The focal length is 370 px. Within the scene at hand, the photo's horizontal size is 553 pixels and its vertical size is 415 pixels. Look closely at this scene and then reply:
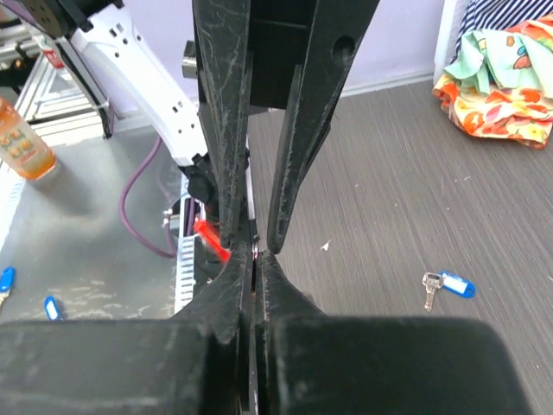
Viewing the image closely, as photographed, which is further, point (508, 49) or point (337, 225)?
point (508, 49)

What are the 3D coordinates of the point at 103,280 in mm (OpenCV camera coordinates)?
(-271, 114, 572)

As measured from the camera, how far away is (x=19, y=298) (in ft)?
1.888

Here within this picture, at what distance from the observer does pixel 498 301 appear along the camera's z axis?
470 mm

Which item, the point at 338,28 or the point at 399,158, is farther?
the point at 399,158

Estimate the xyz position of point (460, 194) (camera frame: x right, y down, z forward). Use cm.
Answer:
(27.6, -1.9, 56.7)

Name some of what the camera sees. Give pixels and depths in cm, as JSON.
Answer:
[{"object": "bottle", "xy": [8, 125], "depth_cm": 63.5}, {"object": "blue-headed key", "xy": [445, 284], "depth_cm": 49.0}]

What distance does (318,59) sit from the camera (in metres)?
0.130

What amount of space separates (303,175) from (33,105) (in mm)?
993

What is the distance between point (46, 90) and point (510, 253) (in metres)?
1.053

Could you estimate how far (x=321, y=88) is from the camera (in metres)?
0.133

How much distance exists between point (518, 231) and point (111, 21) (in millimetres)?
576

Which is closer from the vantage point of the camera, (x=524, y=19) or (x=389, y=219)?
(x=389, y=219)

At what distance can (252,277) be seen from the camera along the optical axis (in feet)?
0.374

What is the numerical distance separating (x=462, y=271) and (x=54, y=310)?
58.3 centimetres

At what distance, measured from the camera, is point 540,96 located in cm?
60.7

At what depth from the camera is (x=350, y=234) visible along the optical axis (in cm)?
55.6

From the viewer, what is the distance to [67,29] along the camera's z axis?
0.381 m
